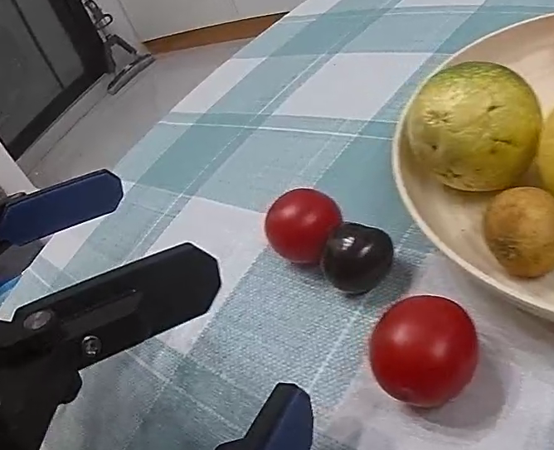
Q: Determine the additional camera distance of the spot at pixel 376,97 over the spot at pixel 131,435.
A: 8.7cm
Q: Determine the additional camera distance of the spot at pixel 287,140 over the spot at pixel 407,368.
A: 15.8cm
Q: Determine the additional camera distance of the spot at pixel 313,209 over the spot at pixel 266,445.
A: 9.8cm
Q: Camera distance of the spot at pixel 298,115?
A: 29.7cm
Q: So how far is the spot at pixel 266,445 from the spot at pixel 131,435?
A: 12.0cm
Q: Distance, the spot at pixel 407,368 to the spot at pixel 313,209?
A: 7.9cm
